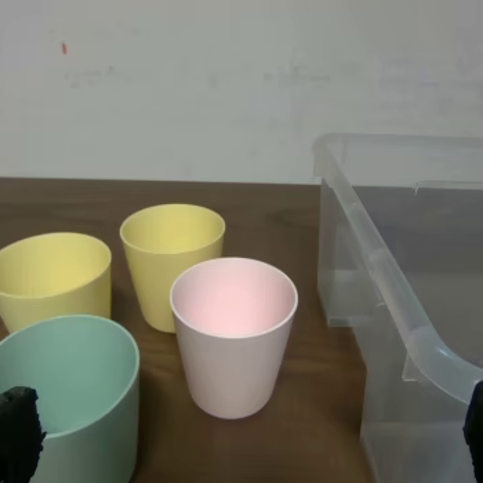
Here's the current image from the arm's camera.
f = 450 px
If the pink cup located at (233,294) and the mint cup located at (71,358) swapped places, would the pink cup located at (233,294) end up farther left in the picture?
yes
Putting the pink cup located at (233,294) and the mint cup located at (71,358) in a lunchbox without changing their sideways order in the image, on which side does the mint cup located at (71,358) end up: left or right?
left
